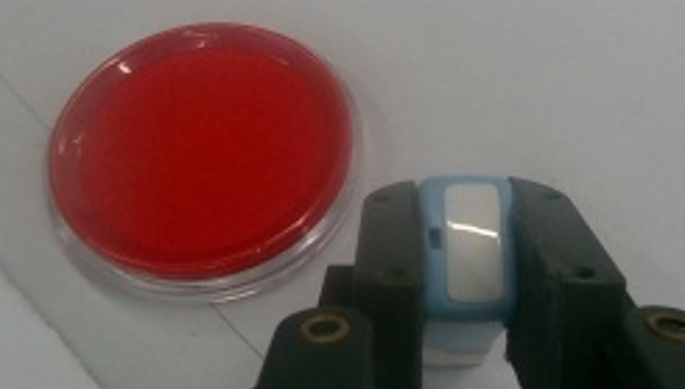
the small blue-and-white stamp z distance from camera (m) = 0.09
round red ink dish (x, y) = x=202, y=155
